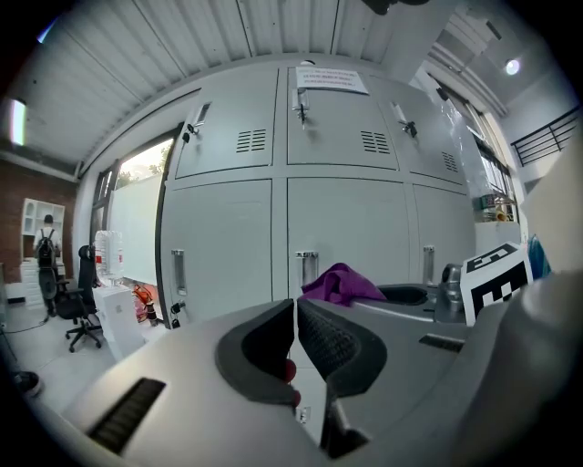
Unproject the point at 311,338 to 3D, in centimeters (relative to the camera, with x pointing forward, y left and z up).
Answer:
(8.5, -1.3, -7.7)

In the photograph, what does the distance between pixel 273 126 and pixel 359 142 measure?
200 millimetres

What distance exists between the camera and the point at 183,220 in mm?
265

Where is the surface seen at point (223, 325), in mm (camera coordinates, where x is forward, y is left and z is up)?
(65, 39, -52)

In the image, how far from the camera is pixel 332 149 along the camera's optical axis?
26.3 centimetres

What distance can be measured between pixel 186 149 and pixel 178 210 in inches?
6.77

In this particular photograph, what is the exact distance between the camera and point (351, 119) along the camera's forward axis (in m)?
0.27

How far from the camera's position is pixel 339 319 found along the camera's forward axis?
0.07 meters

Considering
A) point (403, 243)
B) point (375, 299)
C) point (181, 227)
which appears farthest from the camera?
point (181, 227)

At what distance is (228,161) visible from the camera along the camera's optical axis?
0.884ft

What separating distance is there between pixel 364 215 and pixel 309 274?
0.511ft

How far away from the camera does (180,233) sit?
263 mm

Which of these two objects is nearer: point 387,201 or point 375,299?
point 375,299

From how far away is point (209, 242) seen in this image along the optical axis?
0.849 ft

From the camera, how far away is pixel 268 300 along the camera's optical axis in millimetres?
247

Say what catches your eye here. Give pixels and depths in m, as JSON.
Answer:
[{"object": "cloth", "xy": [342, 284], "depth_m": 0.159}]

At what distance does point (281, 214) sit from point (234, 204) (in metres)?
0.10

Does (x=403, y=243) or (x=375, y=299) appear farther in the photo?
(x=403, y=243)
